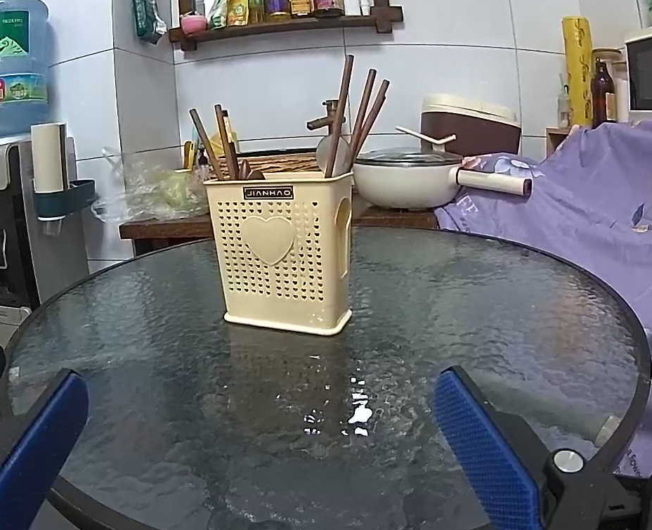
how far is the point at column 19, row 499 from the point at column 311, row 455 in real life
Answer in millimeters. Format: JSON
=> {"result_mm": 226}
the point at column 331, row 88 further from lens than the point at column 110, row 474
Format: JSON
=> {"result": true}
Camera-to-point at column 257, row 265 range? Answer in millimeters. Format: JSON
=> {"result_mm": 435}
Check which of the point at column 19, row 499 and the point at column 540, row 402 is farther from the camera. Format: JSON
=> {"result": "point at column 540, row 402"}
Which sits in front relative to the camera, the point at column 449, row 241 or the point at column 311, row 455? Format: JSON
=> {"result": "point at column 311, row 455"}
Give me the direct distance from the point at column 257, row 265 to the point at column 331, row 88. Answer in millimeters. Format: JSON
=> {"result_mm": 1069}
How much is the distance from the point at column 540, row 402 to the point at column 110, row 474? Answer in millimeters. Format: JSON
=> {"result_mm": 320}
